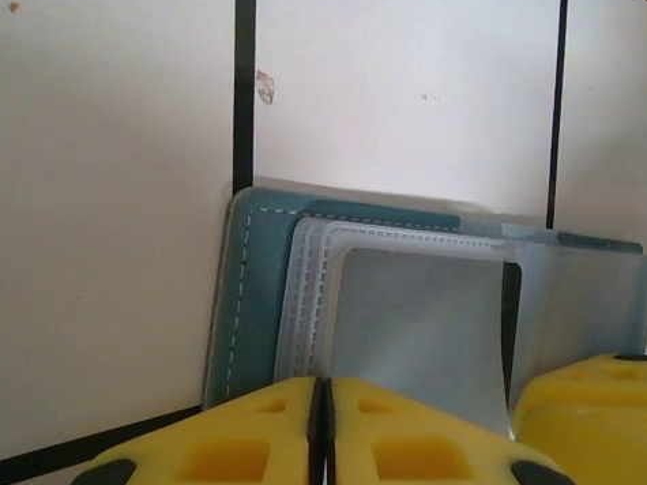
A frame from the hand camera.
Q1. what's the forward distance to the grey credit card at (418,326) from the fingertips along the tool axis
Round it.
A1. 2 cm

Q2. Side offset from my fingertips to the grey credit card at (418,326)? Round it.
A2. 2 cm right

